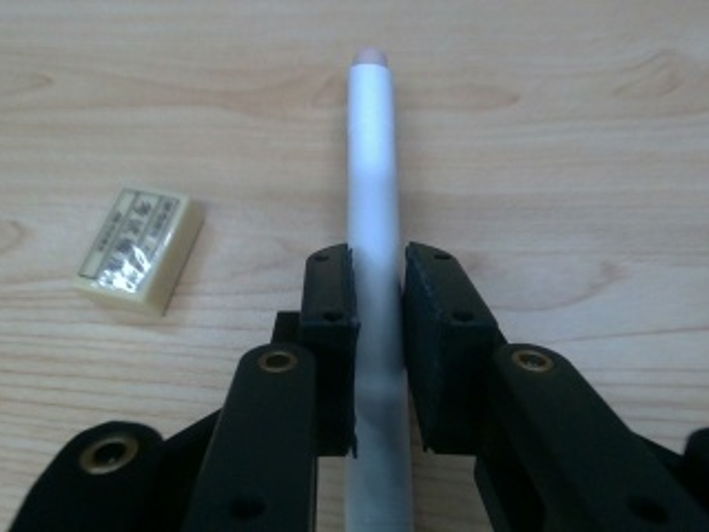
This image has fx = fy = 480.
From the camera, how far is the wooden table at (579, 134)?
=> About 14.5 centimeters from the camera.
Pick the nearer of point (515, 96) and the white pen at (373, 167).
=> Should be the white pen at (373, 167).
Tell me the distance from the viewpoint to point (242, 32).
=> Roughly 17.4 centimeters.
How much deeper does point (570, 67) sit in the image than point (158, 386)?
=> That's about 3.8 centimeters.
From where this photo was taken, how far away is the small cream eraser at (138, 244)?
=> The small cream eraser at (138, 244) sits about 12.2 centimeters away.
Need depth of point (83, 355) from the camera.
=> Point (83, 355) sits about 12.3 centimeters away.
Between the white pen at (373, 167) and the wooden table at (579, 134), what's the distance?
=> approx 6.9 centimeters
